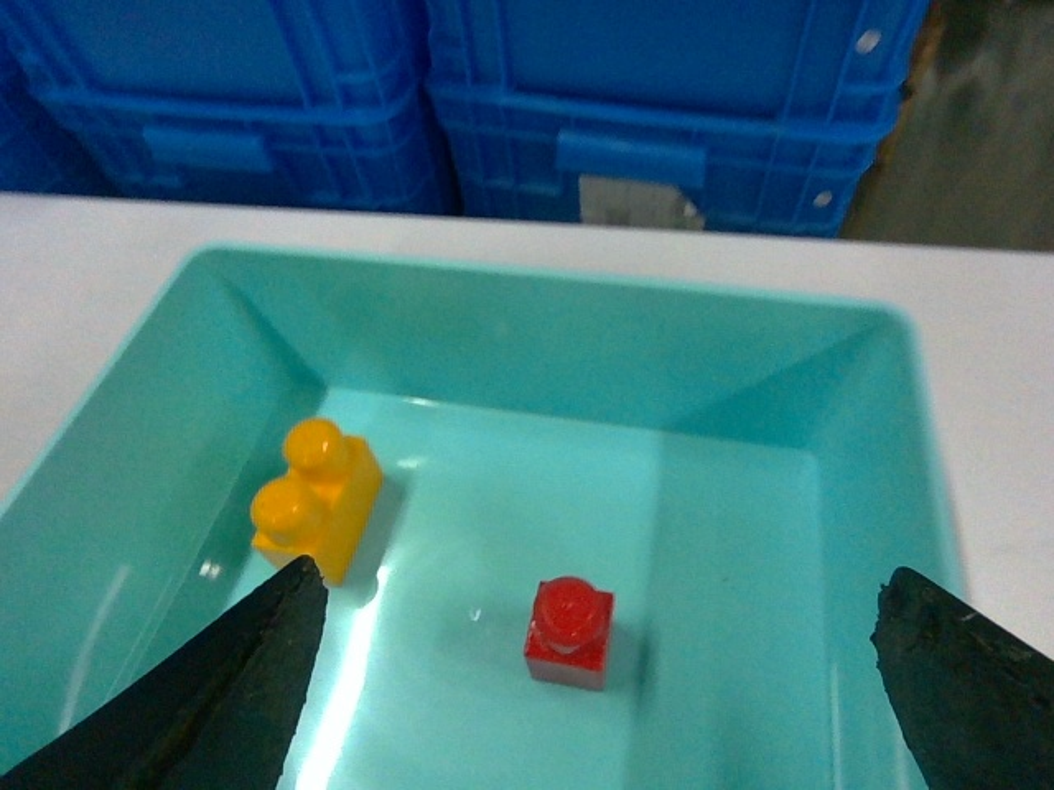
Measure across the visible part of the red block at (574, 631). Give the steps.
Actual size: about 3.1 cm
Edge pixels: (530, 623), (608, 638)
Size in pixels = sqrt((608 - 530)^2 + (638 - 623)^2) = 79 px
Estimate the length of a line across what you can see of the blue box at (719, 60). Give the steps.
Actual size: about 30.4 cm
Edge pixels: (432, 60), (908, 60)
Size in pixels = 908 - 432 = 476 px
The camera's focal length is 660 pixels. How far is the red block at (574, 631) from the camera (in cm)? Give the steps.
Depth = focal length * actual size / size in pixels = 660 * 3.1 / 79 = 25.9 cm
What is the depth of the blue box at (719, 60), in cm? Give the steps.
Depth = focal length * actual size / size in pixels = 660 * 30.4 / 476 = 42.2 cm
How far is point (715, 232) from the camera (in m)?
0.499
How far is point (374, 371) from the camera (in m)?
0.356
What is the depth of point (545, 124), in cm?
46.7
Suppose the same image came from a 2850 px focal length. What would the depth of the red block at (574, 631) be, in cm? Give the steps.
Depth = focal length * actual size / size in pixels = 2850 * 3.1 / 79 = 111.8 cm
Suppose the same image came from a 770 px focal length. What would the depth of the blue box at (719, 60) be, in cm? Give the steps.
Depth = focal length * actual size / size in pixels = 770 * 30.4 / 476 = 49.2 cm
